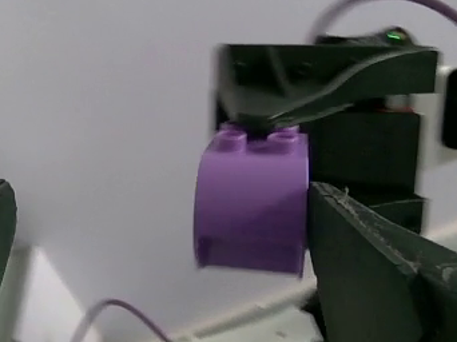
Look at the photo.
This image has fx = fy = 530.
In this picture, the purple lego is left of the gripper or right? Tell me briefly.

Easy: right.

